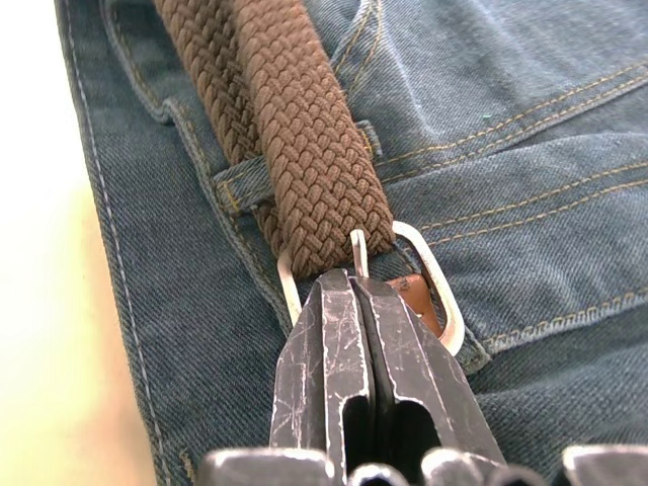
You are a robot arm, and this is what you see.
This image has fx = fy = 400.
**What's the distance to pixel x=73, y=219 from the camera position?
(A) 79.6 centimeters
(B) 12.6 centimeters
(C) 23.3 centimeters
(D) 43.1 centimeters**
(B) 12.6 centimeters

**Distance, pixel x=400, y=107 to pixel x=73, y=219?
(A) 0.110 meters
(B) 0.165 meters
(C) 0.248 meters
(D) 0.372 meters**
(A) 0.110 meters

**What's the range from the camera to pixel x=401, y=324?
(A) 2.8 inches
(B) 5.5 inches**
(A) 2.8 inches

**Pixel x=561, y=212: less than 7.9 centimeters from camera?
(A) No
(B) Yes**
(A) No

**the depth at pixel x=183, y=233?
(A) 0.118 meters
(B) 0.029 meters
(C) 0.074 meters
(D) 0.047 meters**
(A) 0.118 meters

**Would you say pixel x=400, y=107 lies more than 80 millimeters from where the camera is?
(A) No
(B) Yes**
(B) Yes

